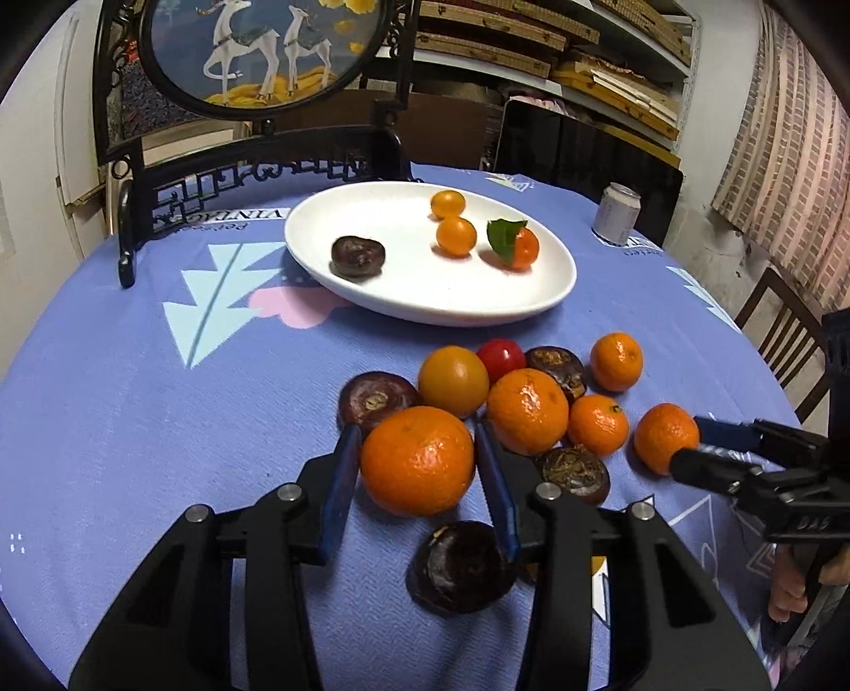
Input: If the dark chestnut-like fruit at (370, 397) were pushed toward the left edge of the photo, would it get horizontally farther from the red tomato at (500, 356)?
Output: Yes
Input: If the robot pushed the red tomato at (500, 356) sideways toward the dark chestnut-like fruit at (370, 397), would it push to the left or right, as seen by the camera?
Output: Left
